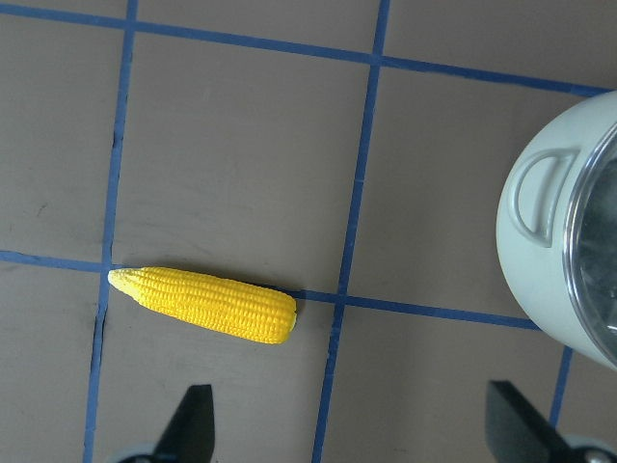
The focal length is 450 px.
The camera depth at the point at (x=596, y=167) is 0.31m.
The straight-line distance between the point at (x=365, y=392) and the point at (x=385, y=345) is 0.05m.
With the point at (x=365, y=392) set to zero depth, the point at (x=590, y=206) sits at -0.06m.
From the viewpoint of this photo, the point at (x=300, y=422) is 0.47m away.
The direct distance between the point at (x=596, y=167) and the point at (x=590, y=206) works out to 0.11m.
